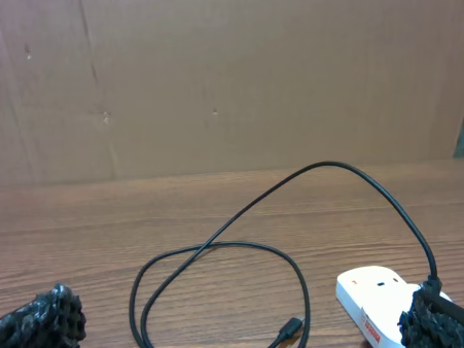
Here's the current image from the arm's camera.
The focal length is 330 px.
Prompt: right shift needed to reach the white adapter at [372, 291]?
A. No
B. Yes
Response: B

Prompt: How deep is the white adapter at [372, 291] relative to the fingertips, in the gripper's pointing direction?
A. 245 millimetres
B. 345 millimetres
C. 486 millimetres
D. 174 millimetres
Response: D

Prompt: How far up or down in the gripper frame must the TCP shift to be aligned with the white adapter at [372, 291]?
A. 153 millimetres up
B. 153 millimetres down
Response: B

